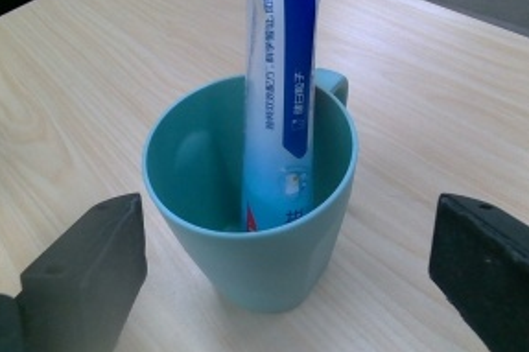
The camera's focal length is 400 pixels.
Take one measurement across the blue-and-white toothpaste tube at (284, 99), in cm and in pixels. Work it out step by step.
True size ≈ 2.5 cm
Edges: (245, 99), (312, 100)
Size in pixels = √((312 − 245)² + (100 − 99)²) = 67 px
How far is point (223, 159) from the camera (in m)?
0.217
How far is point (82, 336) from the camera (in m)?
0.066
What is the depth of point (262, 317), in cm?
22.0
